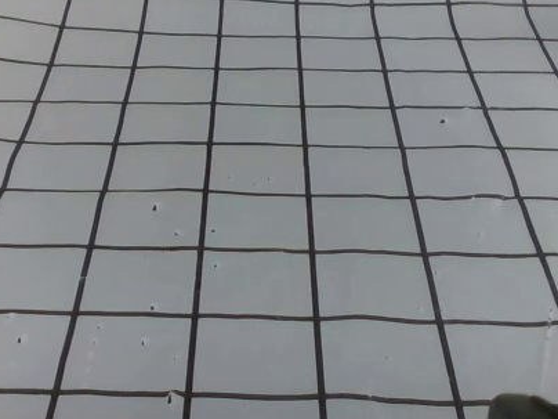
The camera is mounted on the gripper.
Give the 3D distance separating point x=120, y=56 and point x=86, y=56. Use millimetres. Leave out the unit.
20
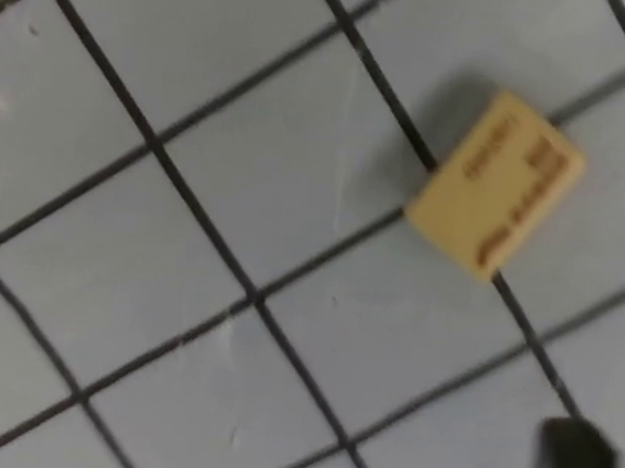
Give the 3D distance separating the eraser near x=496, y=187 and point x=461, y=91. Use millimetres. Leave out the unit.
23
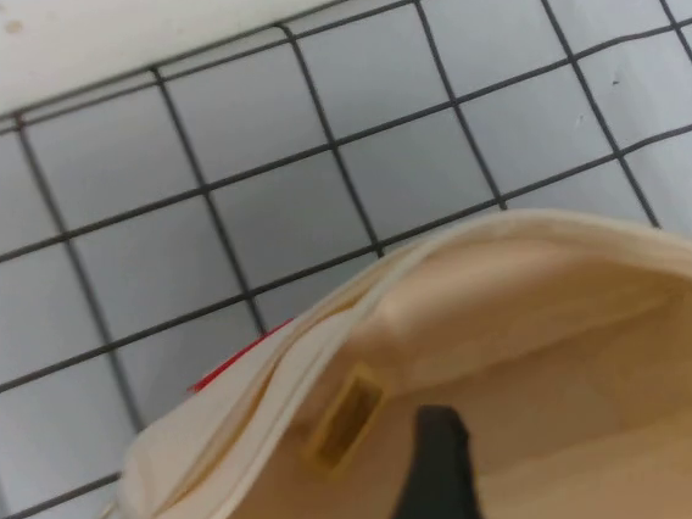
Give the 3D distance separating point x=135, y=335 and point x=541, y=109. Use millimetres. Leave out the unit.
204
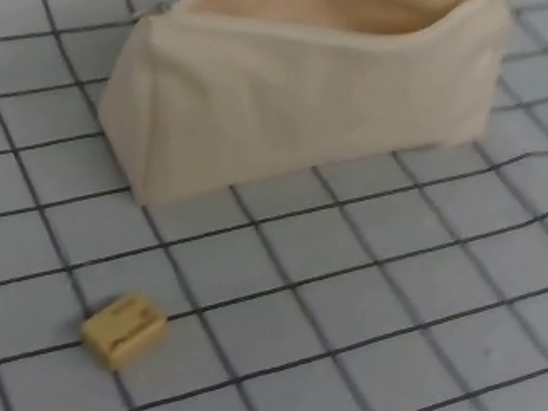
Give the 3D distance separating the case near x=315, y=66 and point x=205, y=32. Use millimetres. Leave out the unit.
56
